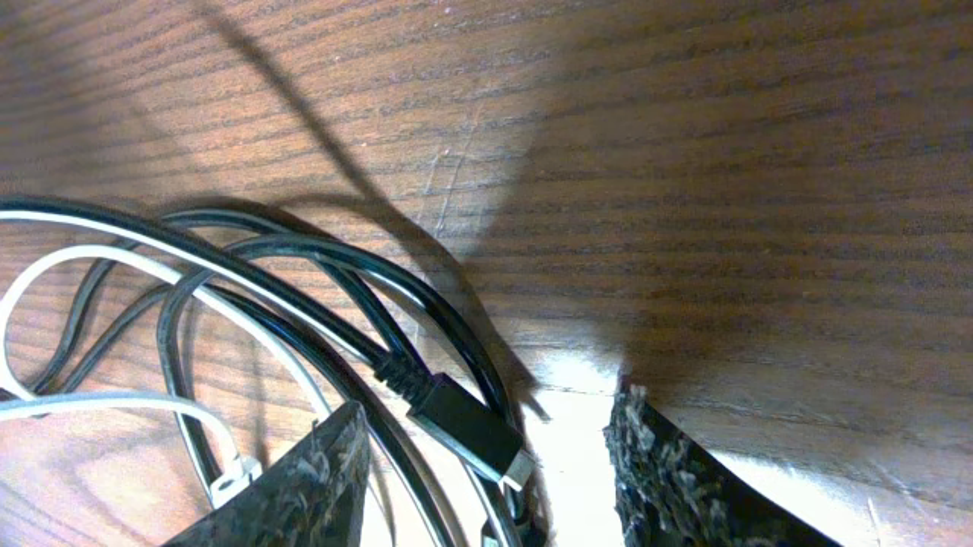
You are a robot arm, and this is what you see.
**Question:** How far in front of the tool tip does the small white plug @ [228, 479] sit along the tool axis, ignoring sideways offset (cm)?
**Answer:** 4

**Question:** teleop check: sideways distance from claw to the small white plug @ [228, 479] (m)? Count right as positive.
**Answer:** -0.08

